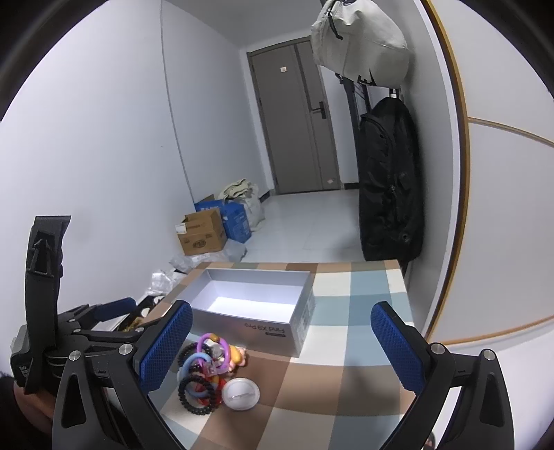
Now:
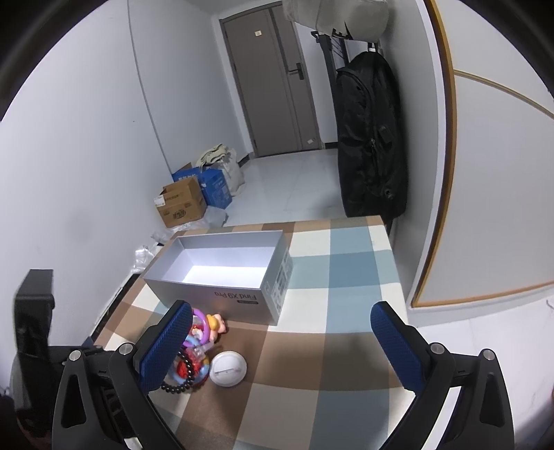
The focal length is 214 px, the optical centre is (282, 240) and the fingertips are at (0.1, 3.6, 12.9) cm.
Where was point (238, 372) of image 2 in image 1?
[251, 397]
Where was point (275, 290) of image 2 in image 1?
[300, 325]
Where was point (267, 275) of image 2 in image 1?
[295, 311]
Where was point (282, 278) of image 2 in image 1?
[307, 315]
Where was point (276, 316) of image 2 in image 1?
[299, 349]
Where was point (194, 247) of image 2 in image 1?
[222, 280]
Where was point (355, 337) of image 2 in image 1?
[370, 370]
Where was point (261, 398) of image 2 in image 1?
[280, 421]
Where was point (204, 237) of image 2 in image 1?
[232, 271]
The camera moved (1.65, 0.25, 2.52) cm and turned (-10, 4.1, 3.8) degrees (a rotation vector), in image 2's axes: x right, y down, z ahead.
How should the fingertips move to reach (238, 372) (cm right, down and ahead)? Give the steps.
In image 1: (251, 397)
Lens distortion: too large to triangulate
Estimated depth ≈ 18.3 cm
Right of the camera ≈ -4.5 cm
Down from the camera ≈ 13.4 cm
Offset = (right, down, depth) - fingertips = (-4.5, 13.4, 18.3) - (0.1, 3.6, 12.9) = (-4.6, 9.8, 5.4) cm
If I closed now, would that point be between the fingertips? no
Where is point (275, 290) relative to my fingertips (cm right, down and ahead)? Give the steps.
In image 1: (300, 325)
Lens distortion: too large to triangulate
Estimated depth ≈ 22.6 cm
Right of the camera = (x - centre x) × depth / focal length = (275 - 282) × 22.6 / 214 = -0.7 cm
Down from the camera = (y - centre y) × depth / focal length = (290 - 240) × 22.6 / 214 = 5.3 cm
Offset = (right, down, depth) - fingertips = (-0.7, 5.3, 22.6) - (0.1, 3.6, 12.9) = (-0.8, 1.7, 9.7) cm
If I closed now, would that point be between the fingertips? no
